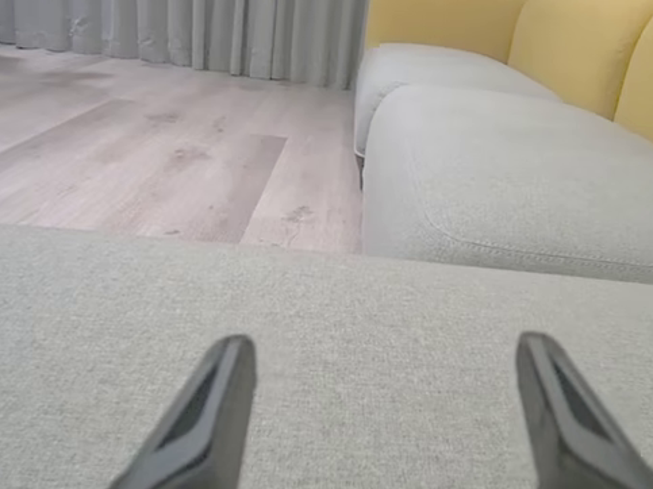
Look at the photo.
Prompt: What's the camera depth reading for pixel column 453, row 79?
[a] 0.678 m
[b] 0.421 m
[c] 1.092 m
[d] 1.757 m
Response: [d]

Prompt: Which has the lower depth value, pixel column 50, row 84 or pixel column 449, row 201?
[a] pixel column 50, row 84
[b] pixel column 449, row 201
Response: [b]

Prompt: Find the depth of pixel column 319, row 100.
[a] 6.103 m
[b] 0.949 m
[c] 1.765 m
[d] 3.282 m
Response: [d]

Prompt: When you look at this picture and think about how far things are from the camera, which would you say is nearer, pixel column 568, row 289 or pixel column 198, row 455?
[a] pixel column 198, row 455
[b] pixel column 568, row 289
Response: [a]

